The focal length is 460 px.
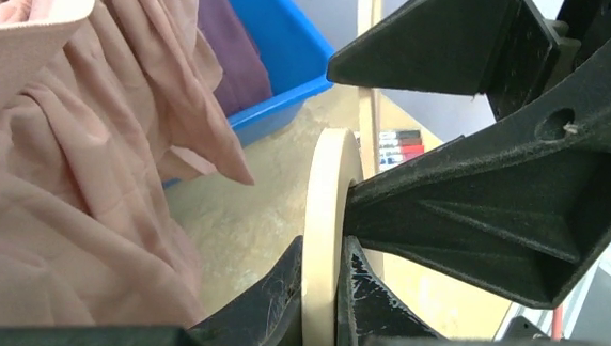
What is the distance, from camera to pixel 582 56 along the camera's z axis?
0.481ft

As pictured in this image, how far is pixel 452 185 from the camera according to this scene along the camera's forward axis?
0.124 meters

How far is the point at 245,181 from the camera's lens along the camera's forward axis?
1.033 ft

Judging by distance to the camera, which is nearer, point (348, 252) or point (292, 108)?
point (348, 252)

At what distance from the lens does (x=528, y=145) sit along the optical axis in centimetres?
10.5

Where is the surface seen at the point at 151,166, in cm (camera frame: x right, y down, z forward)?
(-7.3, -0.3, 22.7)

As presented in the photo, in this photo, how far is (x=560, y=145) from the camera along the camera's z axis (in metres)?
0.100

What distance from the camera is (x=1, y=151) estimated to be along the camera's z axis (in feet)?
0.364

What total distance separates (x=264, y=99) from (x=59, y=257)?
40.5 centimetres

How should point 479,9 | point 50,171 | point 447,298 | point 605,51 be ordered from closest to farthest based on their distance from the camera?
1. point 605,51
2. point 50,171
3. point 479,9
4. point 447,298

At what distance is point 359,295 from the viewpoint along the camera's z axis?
0.092 meters

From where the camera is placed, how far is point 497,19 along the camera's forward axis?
0.190m

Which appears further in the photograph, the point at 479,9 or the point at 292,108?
the point at 292,108

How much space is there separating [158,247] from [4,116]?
4.17 inches

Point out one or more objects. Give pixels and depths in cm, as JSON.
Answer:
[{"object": "blue bin", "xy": [269, 112], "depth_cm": 50.8}, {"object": "skirt", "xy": [56, 176], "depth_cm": 14.4}]

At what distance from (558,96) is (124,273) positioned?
139mm

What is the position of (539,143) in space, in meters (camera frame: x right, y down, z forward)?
(0.055, -0.007, 0.103)
